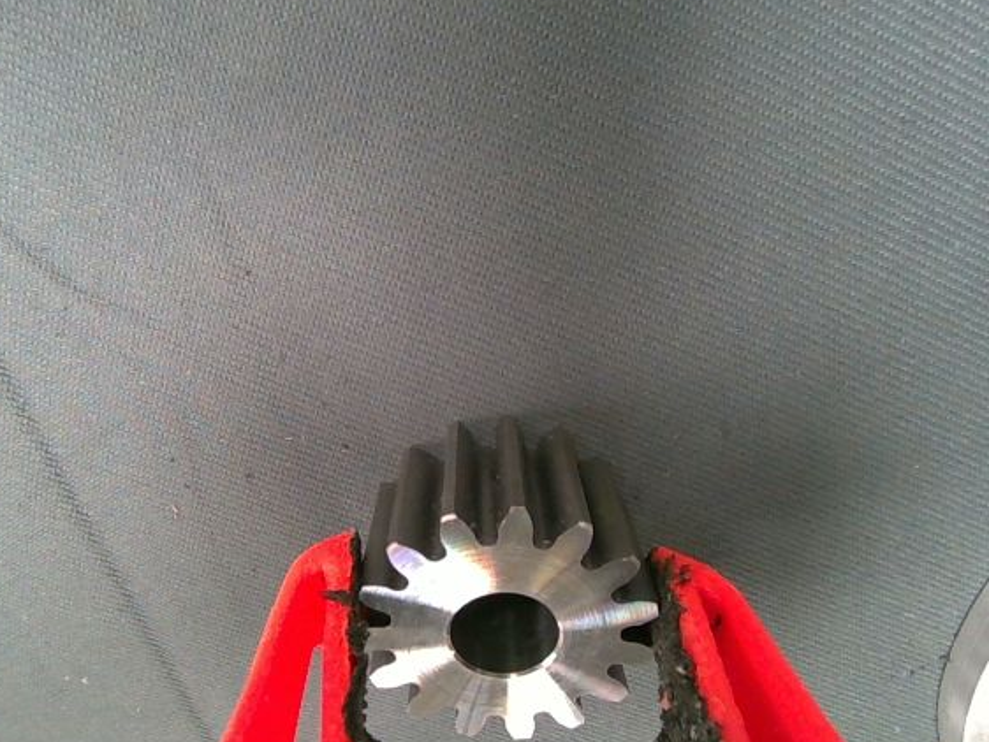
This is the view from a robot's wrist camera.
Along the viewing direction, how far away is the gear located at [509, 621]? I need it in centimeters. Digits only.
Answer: 9.5
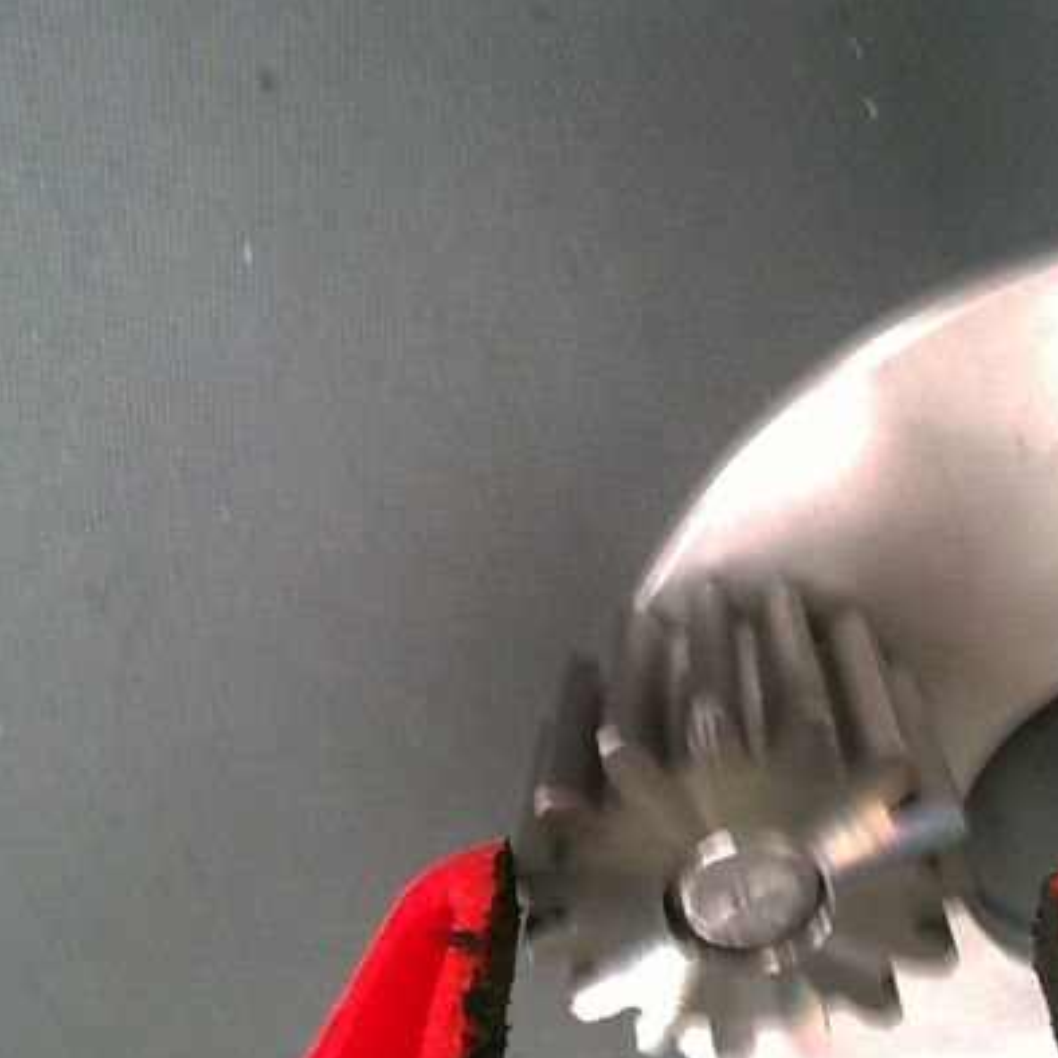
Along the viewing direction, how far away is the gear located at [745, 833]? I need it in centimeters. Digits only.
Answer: 8.8
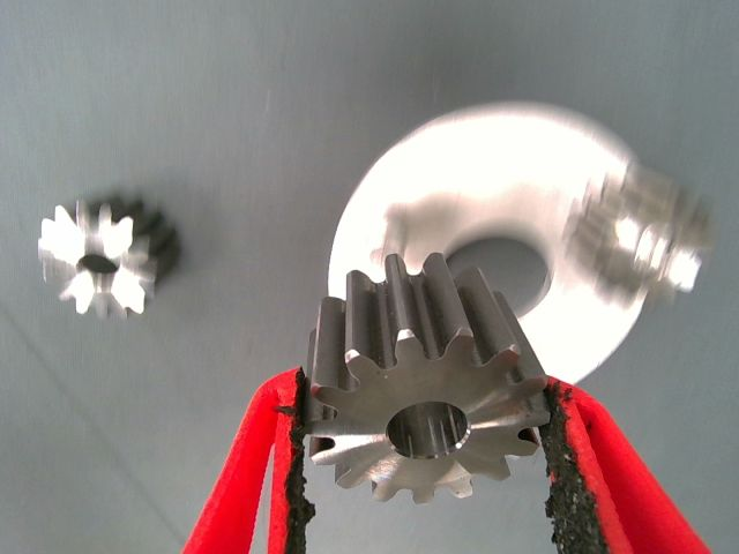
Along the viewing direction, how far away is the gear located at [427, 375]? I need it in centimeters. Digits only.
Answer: 7.9
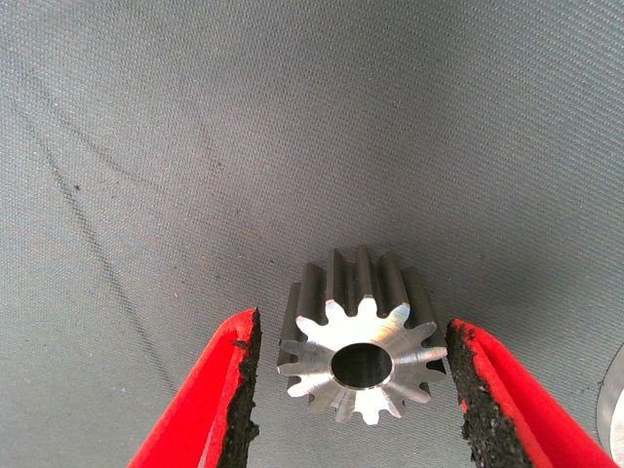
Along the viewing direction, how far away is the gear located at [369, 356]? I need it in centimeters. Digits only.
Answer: 9.5
